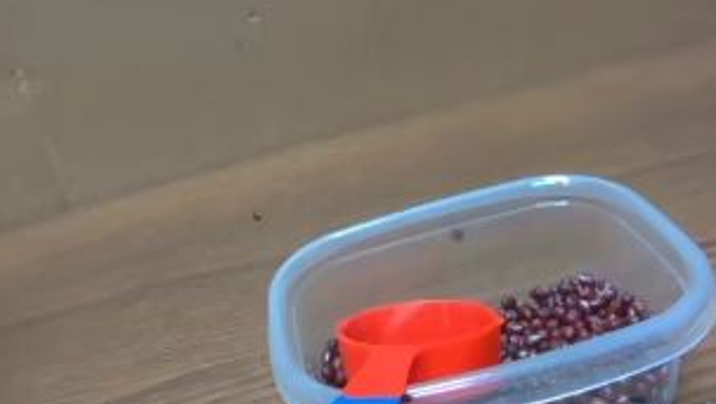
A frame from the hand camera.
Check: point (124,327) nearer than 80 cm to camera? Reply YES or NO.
YES
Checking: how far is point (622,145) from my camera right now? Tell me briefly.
Depth: 52.4 cm.
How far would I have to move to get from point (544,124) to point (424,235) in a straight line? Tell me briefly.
25.3 cm
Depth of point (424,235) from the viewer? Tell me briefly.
35.3 cm, roughly.
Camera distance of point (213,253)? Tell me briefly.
50.9 cm, roughly.
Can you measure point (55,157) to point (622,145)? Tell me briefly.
Best guess: 42.5 cm.
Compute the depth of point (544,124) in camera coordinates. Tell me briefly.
About 57.3 cm.
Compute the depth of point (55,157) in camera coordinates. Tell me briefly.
Its depth is about 60.4 cm.
